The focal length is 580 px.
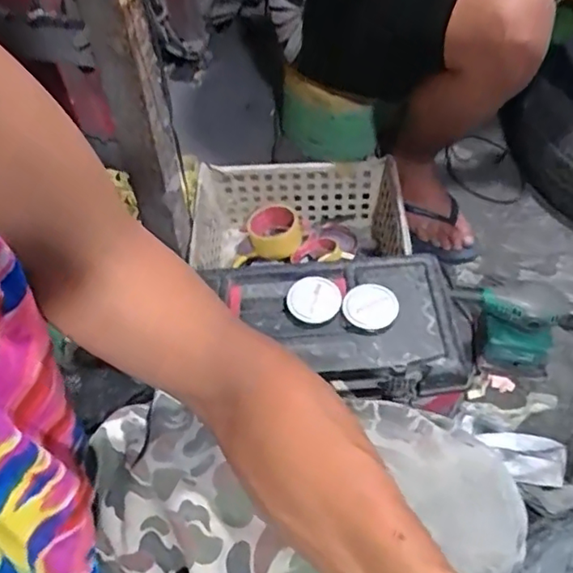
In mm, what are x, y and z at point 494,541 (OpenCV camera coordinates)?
(128, 157, 360)

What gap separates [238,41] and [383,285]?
3.691ft

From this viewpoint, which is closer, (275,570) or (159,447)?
(275,570)

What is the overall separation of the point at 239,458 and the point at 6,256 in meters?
0.187

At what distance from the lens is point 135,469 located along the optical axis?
0.411 meters

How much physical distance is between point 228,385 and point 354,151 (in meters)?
0.939

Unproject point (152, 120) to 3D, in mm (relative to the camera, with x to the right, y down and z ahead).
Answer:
(-161, -199, 703)

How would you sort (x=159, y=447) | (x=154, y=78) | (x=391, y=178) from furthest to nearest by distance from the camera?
1. (x=391, y=178)
2. (x=154, y=78)
3. (x=159, y=447)

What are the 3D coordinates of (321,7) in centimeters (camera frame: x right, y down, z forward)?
(5.5, -43.3, 90.7)

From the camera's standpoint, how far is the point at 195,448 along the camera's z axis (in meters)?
0.426

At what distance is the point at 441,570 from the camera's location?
279 millimetres

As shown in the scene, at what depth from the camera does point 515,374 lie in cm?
89.4

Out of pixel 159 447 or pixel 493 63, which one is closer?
pixel 159 447

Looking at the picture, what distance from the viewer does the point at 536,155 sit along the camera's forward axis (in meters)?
1.102

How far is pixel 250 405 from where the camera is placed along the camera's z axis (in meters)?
0.340

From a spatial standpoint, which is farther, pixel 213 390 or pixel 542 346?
pixel 542 346

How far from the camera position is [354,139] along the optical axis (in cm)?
119.0

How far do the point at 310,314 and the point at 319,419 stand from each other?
0.387 metres

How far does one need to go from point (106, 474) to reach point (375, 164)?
72.3 centimetres

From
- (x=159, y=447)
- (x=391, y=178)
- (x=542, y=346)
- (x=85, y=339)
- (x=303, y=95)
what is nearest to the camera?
(x=85, y=339)

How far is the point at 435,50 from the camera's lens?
79.4cm

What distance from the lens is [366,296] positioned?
73.2 cm
